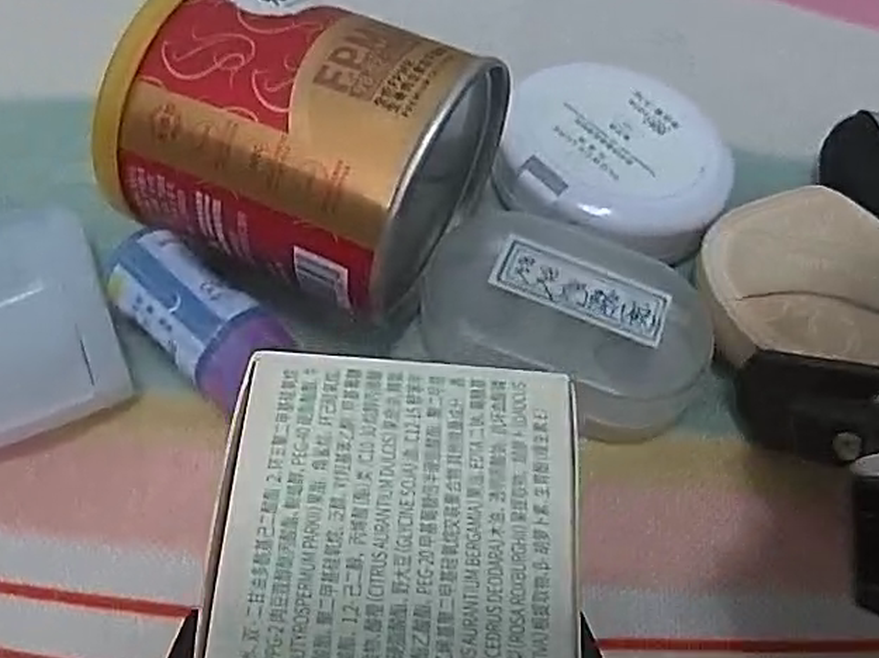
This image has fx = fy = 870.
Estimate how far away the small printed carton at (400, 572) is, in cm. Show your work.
Real size ~ 4.2 cm
Opposite edges: (210, 565), (577, 580)
Size in pixels = sqrt((577 - 210)**2 + (580 - 565)**2) = 367 px
Distance from the camera = focal length * real size / size in pixels = 870 * 4.2 / 367 = 10.0 cm
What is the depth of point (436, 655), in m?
0.091
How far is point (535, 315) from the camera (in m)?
0.159
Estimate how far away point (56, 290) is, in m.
0.161
